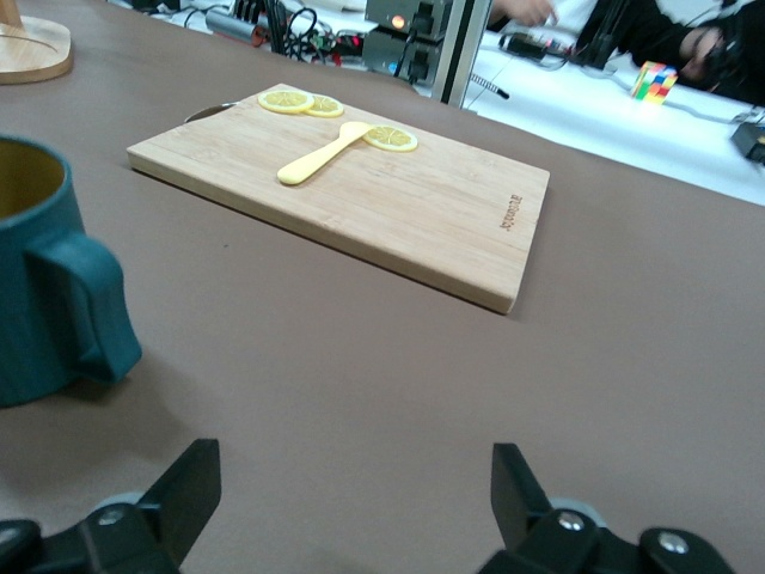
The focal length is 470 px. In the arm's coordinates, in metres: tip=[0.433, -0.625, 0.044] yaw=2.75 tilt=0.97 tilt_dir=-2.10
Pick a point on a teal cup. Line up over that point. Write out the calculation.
Teal cup: pixel (65, 322)
Going straight down, the gripper lands at: (341, 529)
Gap right in the image: about -0.130 m
Gap up in the image: about 0.061 m
Image right, in the arm's axes = (cos(yaw), sin(yaw)) = (cos(2.75), sin(2.75)) = (-0.924, 0.382)
Image up, in the arm's axes = (-sin(yaw), cos(yaw)) = (-0.382, -0.924)
Move = gap right * image right + gap up * image up = -0.130 * (-0.924, 0.382) + 0.061 * (-0.382, -0.924) = (0.097, -0.106) m
Target = tip + move = (0.433, -0.625) + (0.097, -0.106) = (0.530, -0.731) m
Distance to move = sqrt(0.097^2 + (-0.106)^2) = 0.144 m
Lined up to begin with (within 0.02 m)? 0.144 >= 0.02, so no
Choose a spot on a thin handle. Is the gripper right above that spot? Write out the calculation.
Thin handle: pixel (75, 254)
Going straight down, the gripper lands at: (341, 529)
Gap right in the image: about -0.115 m
Gap up in the image: about 0.059 m
Image right, in the arm's axes = (cos(yaw), sin(yaw)) = (cos(2.75), sin(2.75)) = (-0.924, 0.382)
Image up, in the arm's axes = (-sin(yaw), cos(yaw)) = (-0.382, -0.924)
Move = gap right * image right + gap up * image up = -0.115 * (-0.924, 0.382) + 0.059 * (-0.382, -0.924) = (0.084, -0.098) m
Target = tip + move = (0.433, -0.625) + (0.084, -0.098) = (0.517, -0.723) m
Distance to move = sqrt(0.084^2 + (-0.098)^2) = 0.129 m
Lined up (within 0.02 m)? 0.129 >= 0.02, so no
